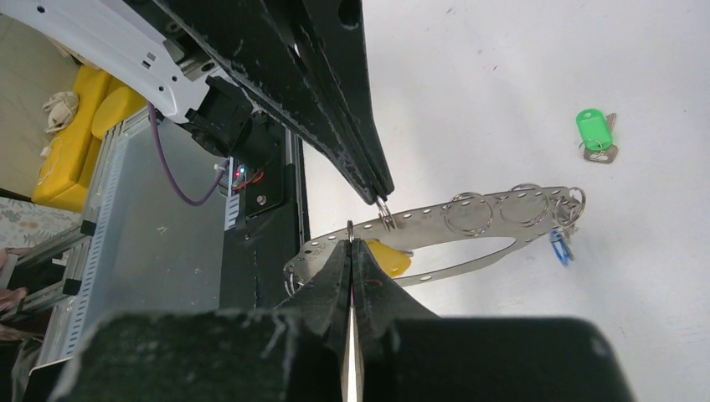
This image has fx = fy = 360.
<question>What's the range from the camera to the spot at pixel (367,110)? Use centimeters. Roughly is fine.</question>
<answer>13 centimeters from the camera.</answer>
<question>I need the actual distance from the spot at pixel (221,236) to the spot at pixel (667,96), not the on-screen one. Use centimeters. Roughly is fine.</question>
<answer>About 55 centimeters.</answer>
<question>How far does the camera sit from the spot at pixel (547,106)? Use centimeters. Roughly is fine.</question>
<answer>Depth: 37 centimeters.</answer>
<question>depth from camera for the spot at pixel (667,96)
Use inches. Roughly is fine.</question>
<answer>Around 13 inches.</answer>
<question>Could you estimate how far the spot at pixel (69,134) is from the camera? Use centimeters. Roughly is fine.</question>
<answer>I'd estimate 230 centimeters.</answer>
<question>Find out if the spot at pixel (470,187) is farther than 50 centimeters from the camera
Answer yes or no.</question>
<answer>no</answer>
